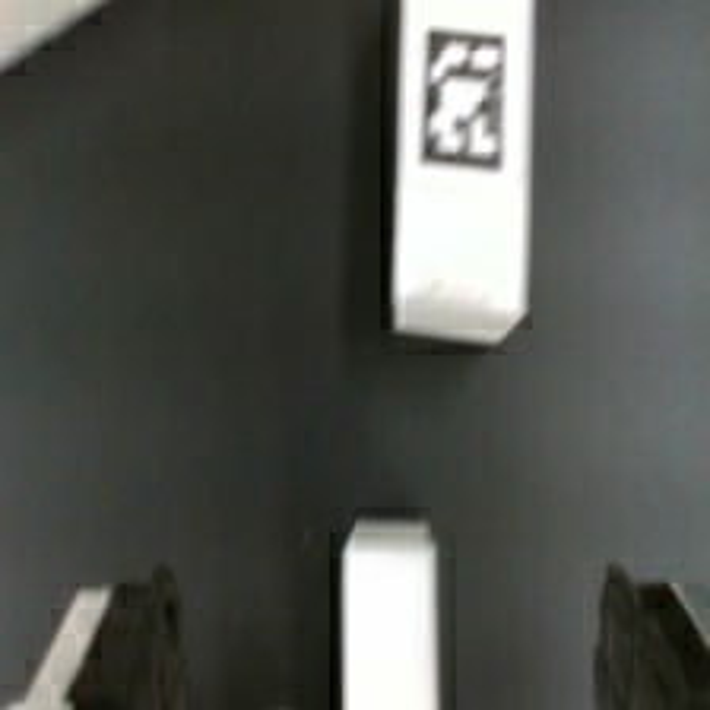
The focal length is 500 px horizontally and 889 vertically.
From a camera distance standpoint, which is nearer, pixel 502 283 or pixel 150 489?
pixel 502 283

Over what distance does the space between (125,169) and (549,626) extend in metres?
0.15

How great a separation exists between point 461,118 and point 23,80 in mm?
143

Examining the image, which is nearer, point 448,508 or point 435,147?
point 435,147

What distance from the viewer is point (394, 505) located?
0.485 feet

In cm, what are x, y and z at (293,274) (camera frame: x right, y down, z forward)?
(-2.1, -1.3, 15.4)

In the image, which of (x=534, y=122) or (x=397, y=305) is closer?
(x=397, y=305)

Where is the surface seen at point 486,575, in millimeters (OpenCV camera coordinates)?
(36, 37, 145)

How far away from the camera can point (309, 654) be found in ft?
0.48

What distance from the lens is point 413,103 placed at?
12.4cm

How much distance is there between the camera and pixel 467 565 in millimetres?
145

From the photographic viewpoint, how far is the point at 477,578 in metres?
0.14

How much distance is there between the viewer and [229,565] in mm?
150

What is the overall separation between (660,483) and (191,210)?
0.15 m

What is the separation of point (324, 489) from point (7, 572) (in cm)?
10.0

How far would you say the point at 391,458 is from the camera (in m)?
0.15

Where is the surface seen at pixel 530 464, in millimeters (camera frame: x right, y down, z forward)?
(50, 19, 146)

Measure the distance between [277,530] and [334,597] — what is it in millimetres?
20

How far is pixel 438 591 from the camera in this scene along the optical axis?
0.14m

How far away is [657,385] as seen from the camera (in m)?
0.14

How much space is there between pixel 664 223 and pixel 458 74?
0.07 m
